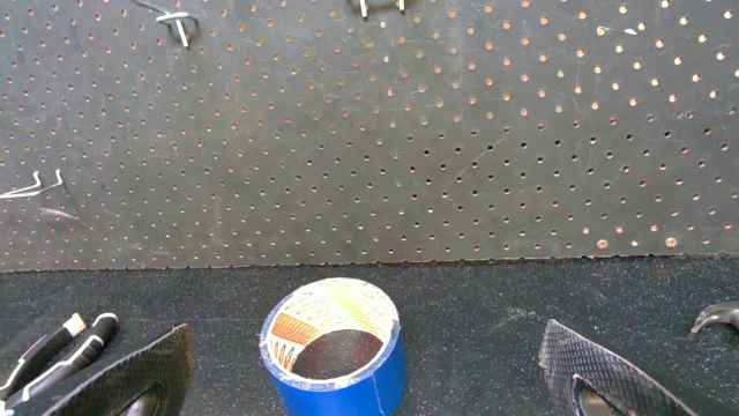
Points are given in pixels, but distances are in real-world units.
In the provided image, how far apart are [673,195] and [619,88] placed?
0.10 metres

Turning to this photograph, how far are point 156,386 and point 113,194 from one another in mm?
378

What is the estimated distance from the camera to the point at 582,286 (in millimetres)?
300

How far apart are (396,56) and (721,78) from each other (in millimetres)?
223

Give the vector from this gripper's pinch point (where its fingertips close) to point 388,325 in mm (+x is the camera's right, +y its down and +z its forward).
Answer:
(14, 44, 150)

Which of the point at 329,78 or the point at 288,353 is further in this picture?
the point at 329,78

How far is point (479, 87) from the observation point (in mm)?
283

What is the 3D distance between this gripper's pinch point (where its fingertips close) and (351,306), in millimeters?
192

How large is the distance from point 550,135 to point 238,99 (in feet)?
0.84

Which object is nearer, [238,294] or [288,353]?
[288,353]

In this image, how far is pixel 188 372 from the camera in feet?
0.31

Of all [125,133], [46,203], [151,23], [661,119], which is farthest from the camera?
[46,203]

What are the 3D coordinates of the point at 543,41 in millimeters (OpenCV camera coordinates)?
(123, -120, 264)

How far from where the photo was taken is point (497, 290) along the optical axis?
0.31m

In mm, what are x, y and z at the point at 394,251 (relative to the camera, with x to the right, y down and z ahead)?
(25, 37, 353)

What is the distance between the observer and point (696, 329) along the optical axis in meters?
0.25

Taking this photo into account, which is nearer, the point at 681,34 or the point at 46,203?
the point at 681,34

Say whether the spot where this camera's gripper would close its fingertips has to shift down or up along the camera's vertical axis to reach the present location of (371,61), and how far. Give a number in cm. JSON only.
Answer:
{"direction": "up", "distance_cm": 14.6}

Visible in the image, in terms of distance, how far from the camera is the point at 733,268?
29.3 centimetres

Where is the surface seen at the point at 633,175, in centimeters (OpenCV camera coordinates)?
(20.5, -2.8, 29.0)

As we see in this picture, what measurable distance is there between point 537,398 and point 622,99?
214 mm

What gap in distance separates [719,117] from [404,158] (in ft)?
0.74

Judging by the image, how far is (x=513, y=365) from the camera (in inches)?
9.87

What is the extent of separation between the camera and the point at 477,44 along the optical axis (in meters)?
0.27

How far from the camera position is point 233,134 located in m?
0.34

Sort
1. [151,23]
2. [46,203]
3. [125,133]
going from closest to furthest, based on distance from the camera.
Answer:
[151,23] < [125,133] < [46,203]

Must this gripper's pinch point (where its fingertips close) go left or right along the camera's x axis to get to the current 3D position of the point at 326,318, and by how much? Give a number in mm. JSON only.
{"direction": "left", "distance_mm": 32}
